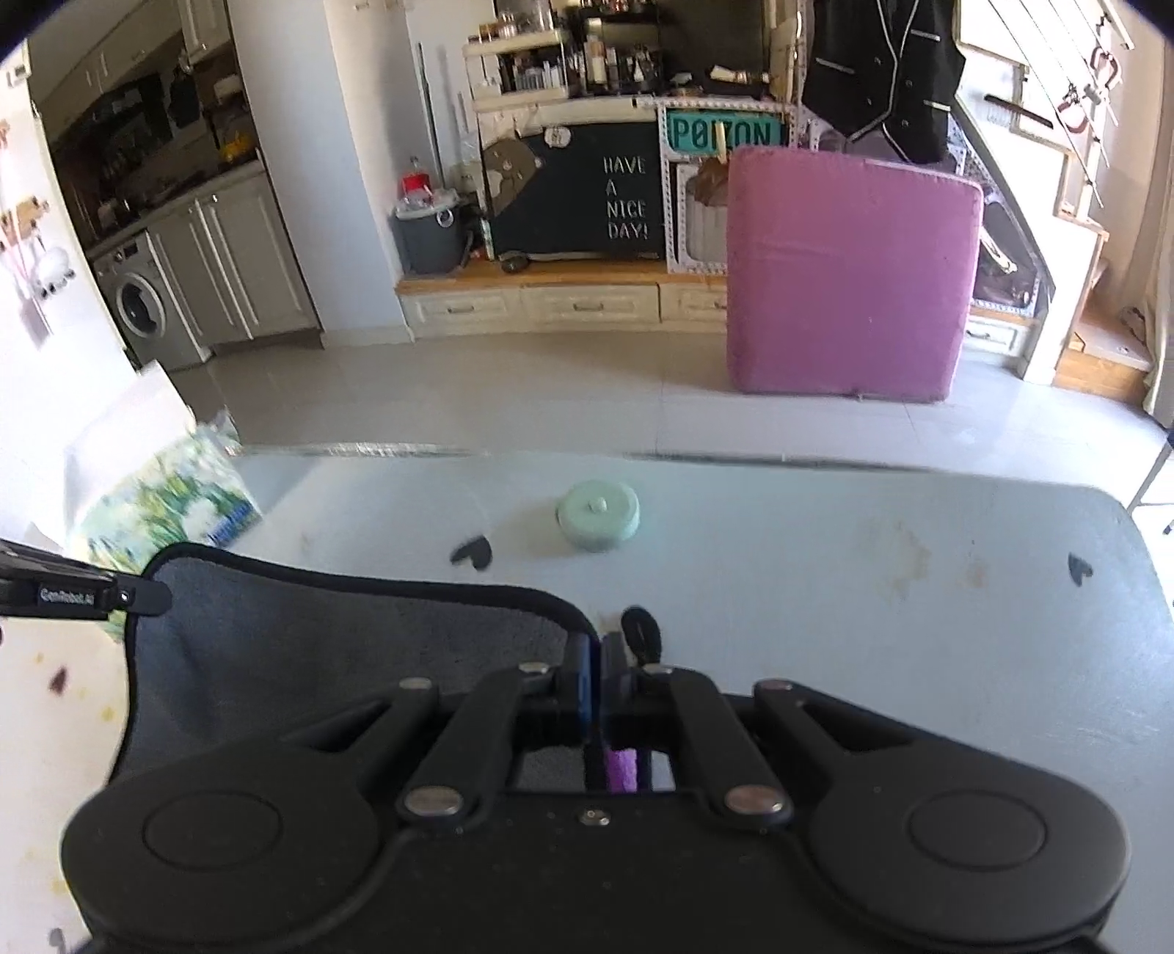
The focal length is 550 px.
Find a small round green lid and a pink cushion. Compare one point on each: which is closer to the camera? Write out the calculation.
Small round green lid: at (599, 514), depth ≈ 33.5 cm
Pink cushion: at (852, 272), depth ≈ 130.1 cm
Comparison: 33.5 < 130.1
Closer to the camera: small round green lid
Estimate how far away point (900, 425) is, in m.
1.475
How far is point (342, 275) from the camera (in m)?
1.847
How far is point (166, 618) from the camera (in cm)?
22.8
